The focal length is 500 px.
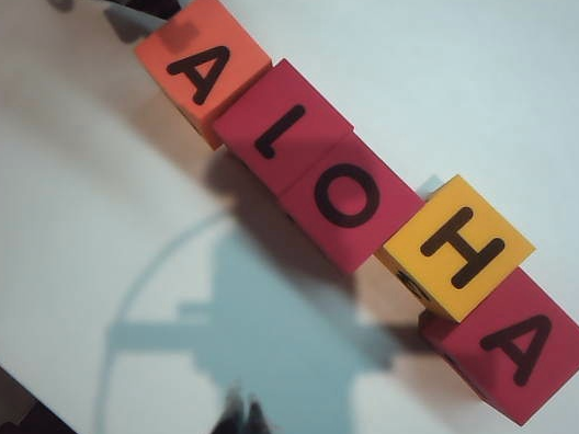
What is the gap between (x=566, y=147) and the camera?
285 mm

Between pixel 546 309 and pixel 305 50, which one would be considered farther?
pixel 305 50

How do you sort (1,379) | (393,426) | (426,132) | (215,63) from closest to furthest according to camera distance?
1. (215,63)
2. (393,426)
3. (426,132)
4. (1,379)

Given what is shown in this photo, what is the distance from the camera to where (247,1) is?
306 mm

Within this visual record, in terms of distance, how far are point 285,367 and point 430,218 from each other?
11.6cm

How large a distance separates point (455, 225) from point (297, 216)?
0.243ft

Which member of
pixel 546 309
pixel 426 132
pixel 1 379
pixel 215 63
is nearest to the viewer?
pixel 546 309

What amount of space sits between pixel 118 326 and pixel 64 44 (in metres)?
0.175

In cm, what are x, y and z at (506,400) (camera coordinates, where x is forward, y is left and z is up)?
(22.1, -9.6, -8.1)

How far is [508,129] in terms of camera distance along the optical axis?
288mm

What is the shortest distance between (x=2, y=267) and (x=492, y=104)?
300 millimetres

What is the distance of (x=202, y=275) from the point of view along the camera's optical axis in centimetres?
28.6

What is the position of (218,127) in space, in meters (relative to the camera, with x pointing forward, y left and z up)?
(0.245, 0.035, 0.044)

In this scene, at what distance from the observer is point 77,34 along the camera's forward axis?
309 millimetres

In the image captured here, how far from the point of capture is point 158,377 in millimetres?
280

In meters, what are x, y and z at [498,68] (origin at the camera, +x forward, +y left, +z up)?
(0.293, -0.122, 0.087)

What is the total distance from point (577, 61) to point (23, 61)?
13.03 inches

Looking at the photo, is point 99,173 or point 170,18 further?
point 99,173

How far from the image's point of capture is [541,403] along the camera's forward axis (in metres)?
0.219

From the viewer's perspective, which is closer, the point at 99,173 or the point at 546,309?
the point at 546,309

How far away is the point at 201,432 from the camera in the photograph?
27.5 cm

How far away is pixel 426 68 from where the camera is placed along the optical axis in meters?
0.295
